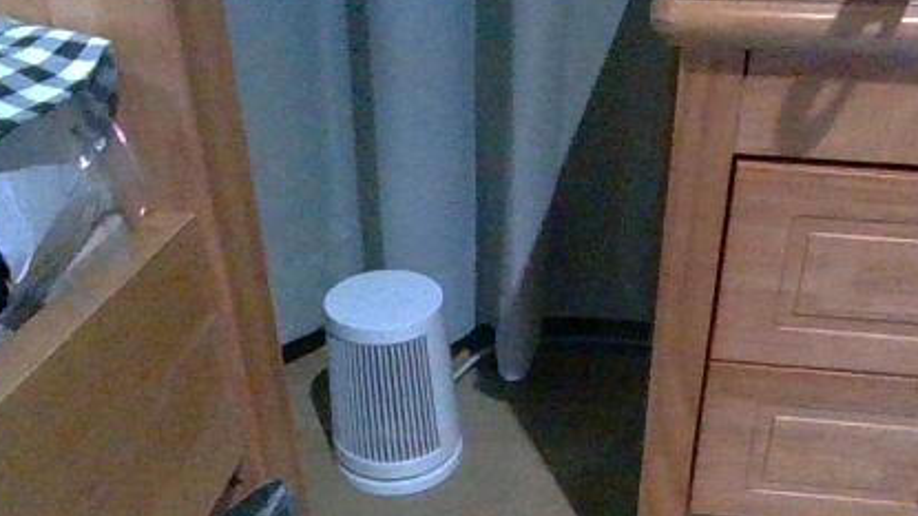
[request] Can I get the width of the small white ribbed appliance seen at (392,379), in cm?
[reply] I'd estimate 11.8 centimeters.
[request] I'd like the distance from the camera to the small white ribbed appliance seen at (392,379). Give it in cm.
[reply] Roughly 82.1 centimeters.
